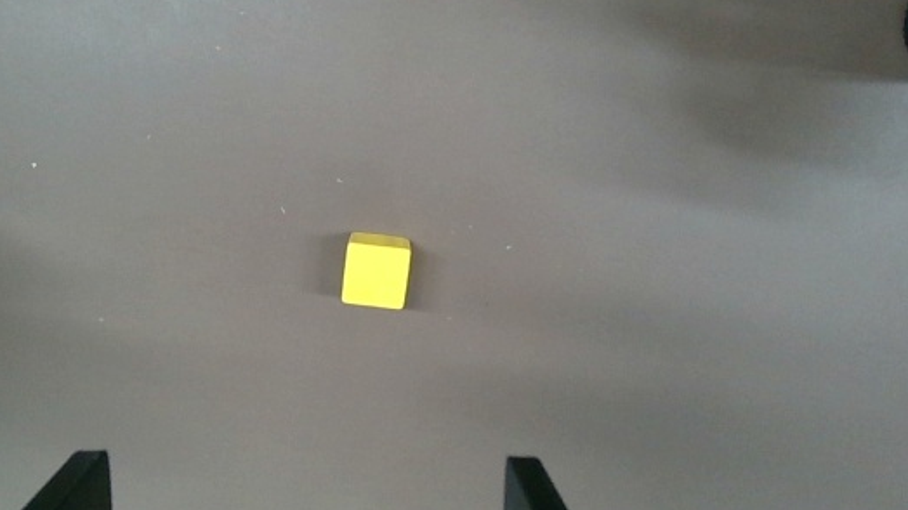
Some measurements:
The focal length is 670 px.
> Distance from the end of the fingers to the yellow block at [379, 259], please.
It measures 36.4 cm.
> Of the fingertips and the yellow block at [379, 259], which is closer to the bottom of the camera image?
The fingertips are nearer the bottom of the camera image than the yellow block at [379, 259].
